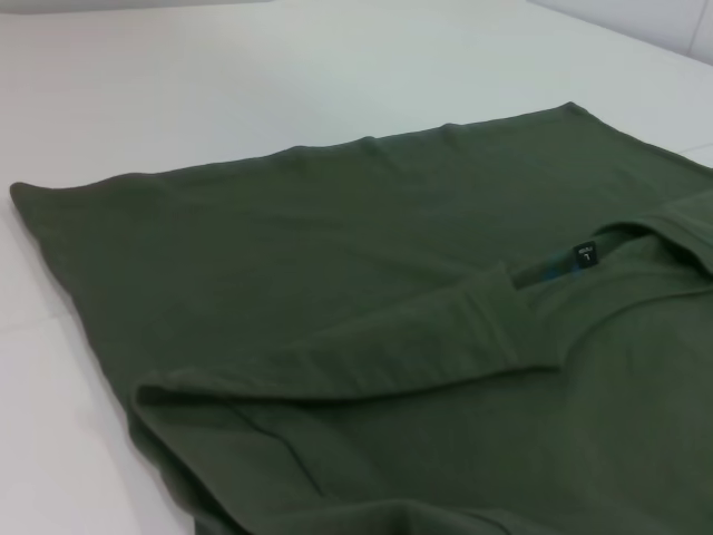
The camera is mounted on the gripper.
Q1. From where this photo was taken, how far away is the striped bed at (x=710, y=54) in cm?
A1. I don't see a striped bed.

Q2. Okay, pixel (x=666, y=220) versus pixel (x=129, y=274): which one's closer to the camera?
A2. Pixel (x=129, y=274).

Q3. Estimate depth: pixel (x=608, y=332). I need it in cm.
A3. About 38.0 centimetres.

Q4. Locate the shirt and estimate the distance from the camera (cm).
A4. (x=390, y=334), 36.1 centimetres

